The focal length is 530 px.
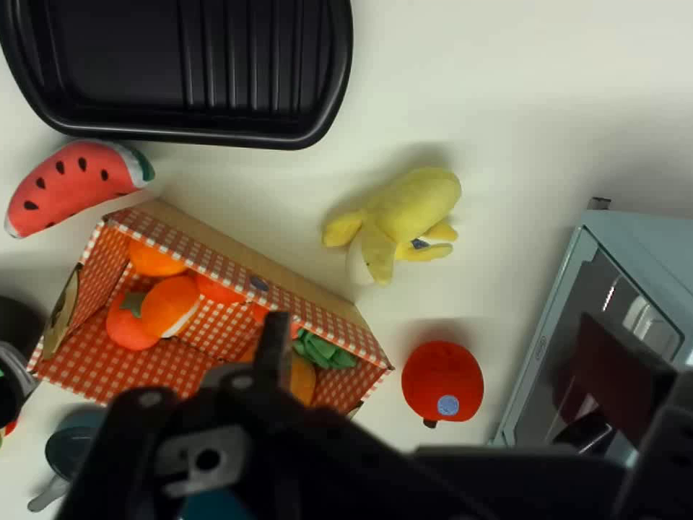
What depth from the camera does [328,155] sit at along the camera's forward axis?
0.457 meters

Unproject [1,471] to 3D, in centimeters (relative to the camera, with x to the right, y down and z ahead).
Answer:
(-43.6, 26.7, 65.5)

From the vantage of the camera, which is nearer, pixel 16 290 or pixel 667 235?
pixel 667 235

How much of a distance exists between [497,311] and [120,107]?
399 mm

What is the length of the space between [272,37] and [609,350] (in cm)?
34.7

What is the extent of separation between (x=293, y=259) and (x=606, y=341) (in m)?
0.386

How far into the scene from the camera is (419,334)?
21.98 inches

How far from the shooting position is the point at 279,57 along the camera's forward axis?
40.9 cm

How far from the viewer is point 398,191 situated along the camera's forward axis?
43.9cm

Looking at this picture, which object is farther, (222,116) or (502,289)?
(502,289)

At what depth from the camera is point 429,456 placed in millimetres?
96

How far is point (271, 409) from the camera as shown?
0.342ft

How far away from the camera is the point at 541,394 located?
1.703ft

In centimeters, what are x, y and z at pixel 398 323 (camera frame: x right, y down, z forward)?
(5.3, 6.6, 55.0)

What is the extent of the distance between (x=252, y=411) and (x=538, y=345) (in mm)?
487

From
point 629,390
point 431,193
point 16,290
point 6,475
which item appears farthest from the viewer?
point 6,475

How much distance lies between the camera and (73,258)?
50.7 centimetres
